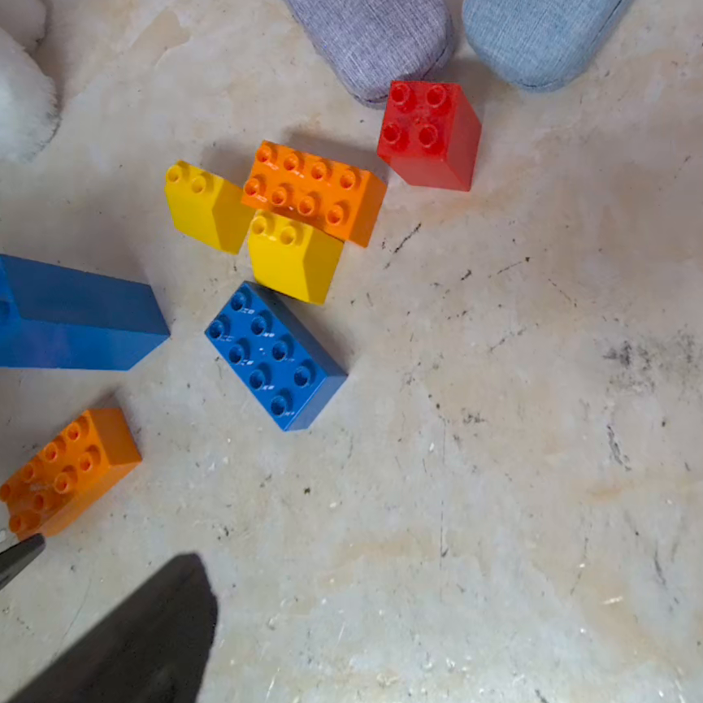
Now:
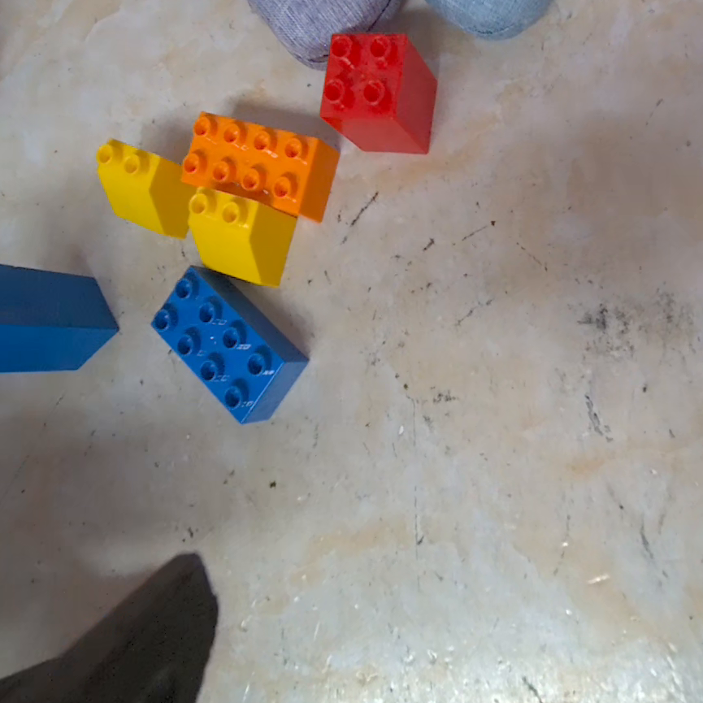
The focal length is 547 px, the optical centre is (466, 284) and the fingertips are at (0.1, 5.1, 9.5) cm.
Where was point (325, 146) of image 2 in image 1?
[375, 179]
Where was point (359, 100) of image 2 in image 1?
[414, 141]
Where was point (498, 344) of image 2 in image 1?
[527, 372]
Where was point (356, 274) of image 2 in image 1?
[396, 298]
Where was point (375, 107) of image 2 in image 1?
[428, 149]
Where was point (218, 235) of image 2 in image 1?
[273, 254]
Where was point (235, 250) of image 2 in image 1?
[288, 270]
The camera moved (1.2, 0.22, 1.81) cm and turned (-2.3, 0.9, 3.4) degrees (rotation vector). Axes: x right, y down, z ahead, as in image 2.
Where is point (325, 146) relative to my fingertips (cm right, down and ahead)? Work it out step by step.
In image 1: (375, 179)
Lens distortion: small
Corrected for the turn = (375, 179) rotated by (2.3, -0.9, -3.4) degrees = (359, 162)
Shift in x = 359 − 325 = 34 px
Pixels from centre = 359 − 466 = -107 px
Depth = (focal length × move right − pixels from centre × move ahead) / shift = (547 × 1.2 − (-107) × 1.81) / 34 = (656.4 − (-193.67)) / 34 = 850.07 / 34 = 25.0 cm
Right of the camera ≈ -6.5 cm
Down from the camera ≈ -5.9 cm
From the fingertips = (right, down, depth) − fingertips = (-6.5, -5.9, 25.0) − (0.1, 5.1, 9.5) = (-6.6, -11.0, 15.5) cm
If I closed now, would that point be between the fingertips? no
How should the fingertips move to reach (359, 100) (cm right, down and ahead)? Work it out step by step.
In image 1: (414, 141)
Lens distortion: small
Corrected for the turn = (414, 141) rotated by (2.3, -0.9, -3.4) degrees = (396, 121)
Shift in x = 396 − 359 = 37 px
Pixels from centre = 396 − 466 = -70 px
Depth = (focal length × move right − pixels from centre × move ahead) / shift = (547 × 1.2 − (-70) × 1.81) / 37 = (656.4 − (-126.7)) / 37 = 783.1 / 37 = 21.2 cm
Right of the camera ≈ -4.2 cm
Down from the camera ≈ -6.7 cm
From the fingertips = (right, down, depth) − fingertips = (-4.2, -6.7, 21.2) − (0.1, 5.1, 9.5) = (-4.3, -11.8, 11.7) cm
If I closed now, would that point be between the fingertips? no
